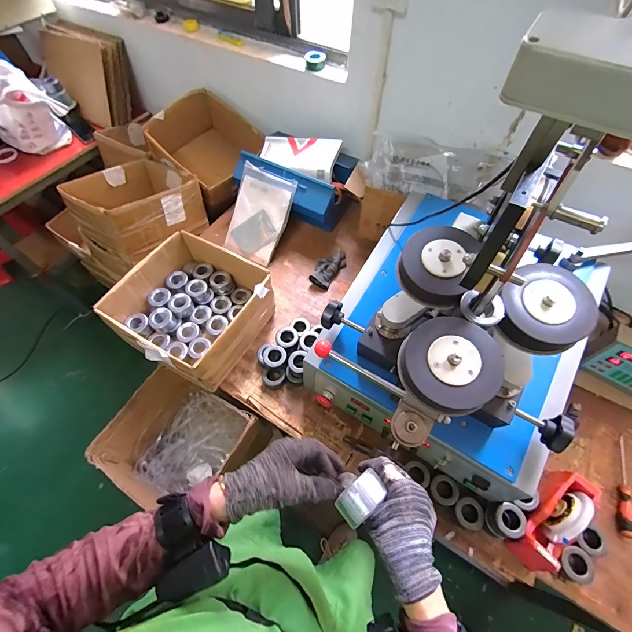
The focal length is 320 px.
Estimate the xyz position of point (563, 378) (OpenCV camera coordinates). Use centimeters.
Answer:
(49.7, 12.6, 64.3)

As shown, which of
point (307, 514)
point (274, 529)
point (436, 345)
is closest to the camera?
point (436, 345)

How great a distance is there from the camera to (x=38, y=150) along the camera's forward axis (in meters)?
1.337

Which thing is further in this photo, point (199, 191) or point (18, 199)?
point (18, 199)

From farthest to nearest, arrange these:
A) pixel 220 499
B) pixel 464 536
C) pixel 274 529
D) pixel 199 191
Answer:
pixel 199 191, pixel 274 529, pixel 464 536, pixel 220 499

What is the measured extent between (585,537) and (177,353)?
3.426 ft

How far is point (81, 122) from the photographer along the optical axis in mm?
1412

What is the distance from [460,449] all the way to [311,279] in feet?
2.029

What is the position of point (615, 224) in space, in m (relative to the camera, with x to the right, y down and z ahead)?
(0.691, -0.210, 0.740)

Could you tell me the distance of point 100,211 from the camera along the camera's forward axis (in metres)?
0.883

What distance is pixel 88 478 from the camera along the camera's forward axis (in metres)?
1.269

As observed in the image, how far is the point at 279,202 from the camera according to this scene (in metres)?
1.007

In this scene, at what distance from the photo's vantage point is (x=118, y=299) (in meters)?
0.839

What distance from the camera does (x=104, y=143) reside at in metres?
1.395

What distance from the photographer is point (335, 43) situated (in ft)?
3.639

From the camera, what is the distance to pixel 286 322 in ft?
3.170

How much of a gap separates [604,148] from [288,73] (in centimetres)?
90.2

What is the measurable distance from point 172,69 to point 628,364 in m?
1.763

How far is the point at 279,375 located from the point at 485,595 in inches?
43.17

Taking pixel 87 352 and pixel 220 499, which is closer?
pixel 220 499

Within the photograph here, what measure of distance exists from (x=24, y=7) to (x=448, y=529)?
2259mm

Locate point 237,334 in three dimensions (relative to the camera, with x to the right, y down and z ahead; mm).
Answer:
(-199, 48, 811)
